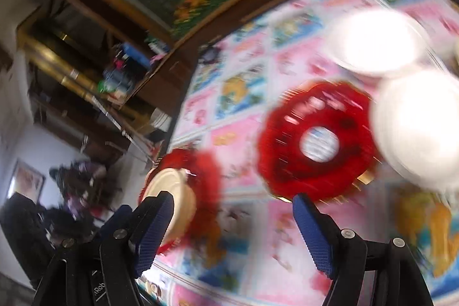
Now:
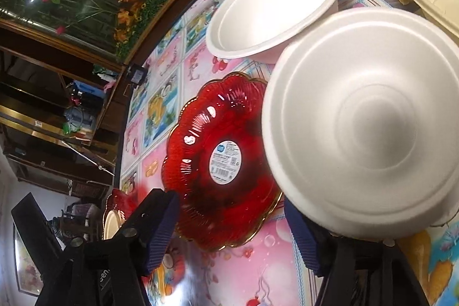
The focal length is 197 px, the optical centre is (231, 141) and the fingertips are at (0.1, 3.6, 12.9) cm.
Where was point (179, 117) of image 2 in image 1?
[278, 101]
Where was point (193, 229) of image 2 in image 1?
[282, 189]
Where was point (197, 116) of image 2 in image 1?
[299, 104]
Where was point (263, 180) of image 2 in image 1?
[356, 162]
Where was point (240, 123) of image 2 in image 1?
[340, 118]
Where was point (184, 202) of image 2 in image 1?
[277, 168]
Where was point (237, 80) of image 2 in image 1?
[345, 87]
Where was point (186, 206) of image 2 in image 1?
[277, 171]
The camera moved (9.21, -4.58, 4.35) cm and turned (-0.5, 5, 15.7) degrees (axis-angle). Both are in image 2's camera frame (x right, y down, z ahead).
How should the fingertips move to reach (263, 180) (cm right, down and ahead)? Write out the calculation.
Same point in image 1: (356, 162)
Lens distortion: too large to triangulate
Depth: about 15.7 cm
Right of the camera = (x - centre x) * depth / focal length = (263 - 231) * 15.7 / 197 = 2.6 cm
Down from the camera = (y - centre y) * depth / focal length = (180 - 141) * 15.7 / 197 = 3.1 cm
Offset = (right, down, depth) - fingertips = (2.6, 3.1, 15.7) - (0.1, 3.6, 12.9) = (2.5, -0.5, 2.8) cm
Between the fingers? no
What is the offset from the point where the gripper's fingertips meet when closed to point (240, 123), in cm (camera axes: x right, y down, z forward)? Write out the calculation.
Same point in image 1: (340, 118)
Lens distortion: too large to triangulate
Depth: about 18.8 cm
Right of the camera = (x - centre x) * depth / focal length = (240 - 231) * 18.8 / 197 = 0.9 cm
Down from the camera = (y - centre y) * depth / focal length = (123 - 141) * 18.8 / 197 = -1.7 cm
Offset = (right, down, depth) - fingertips = (0.9, -1.7, 18.8) - (0.1, 3.6, 12.9) = (0.8, -5.3, 5.9) cm
Between the fingers? no
